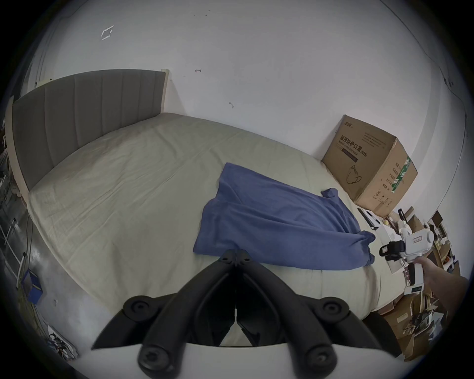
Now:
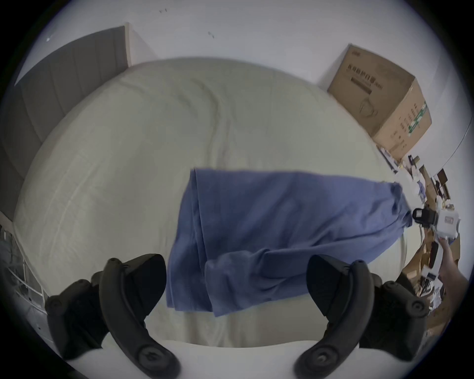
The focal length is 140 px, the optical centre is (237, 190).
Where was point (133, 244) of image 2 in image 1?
[165, 252]
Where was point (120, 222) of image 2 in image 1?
[158, 238]
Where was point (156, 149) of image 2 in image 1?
[186, 201]
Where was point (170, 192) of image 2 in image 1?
[193, 229]
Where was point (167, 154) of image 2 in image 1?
[193, 206]
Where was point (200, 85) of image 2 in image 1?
[217, 156]
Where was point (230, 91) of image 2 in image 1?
[237, 165]
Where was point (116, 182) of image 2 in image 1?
[158, 214]
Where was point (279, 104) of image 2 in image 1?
[271, 179]
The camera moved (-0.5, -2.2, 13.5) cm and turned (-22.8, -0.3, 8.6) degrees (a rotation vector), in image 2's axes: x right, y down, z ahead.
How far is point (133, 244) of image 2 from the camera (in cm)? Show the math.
Match in image 1: (165, 252)
Lens distortion: too large to triangulate
Depth by eye ≈ 12.1 cm
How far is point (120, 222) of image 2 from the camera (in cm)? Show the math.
Match in image 1: (158, 238)
Lens distortion: too large to triangulate
Depth by eye ≈ 12.8 cm
